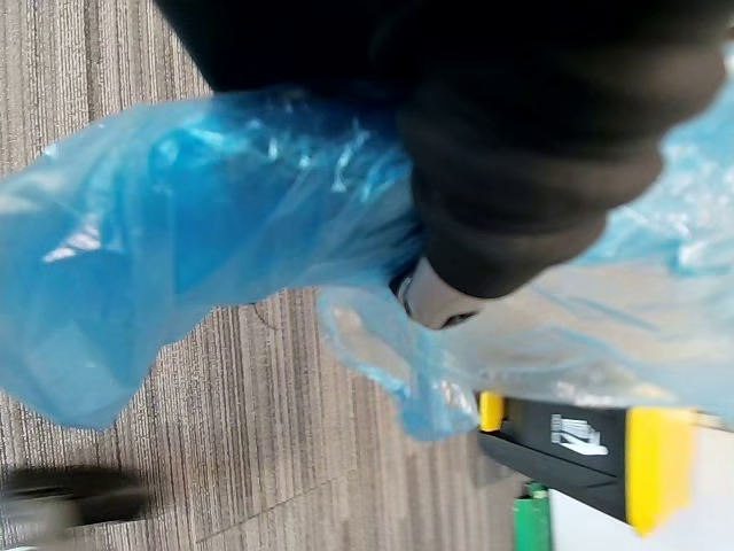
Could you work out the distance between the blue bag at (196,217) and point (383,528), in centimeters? 89.5
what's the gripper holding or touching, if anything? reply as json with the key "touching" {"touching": "blue see-through plastic bag"}
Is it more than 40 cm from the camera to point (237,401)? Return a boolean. true
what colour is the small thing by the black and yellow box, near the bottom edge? green
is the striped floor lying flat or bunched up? lying flat
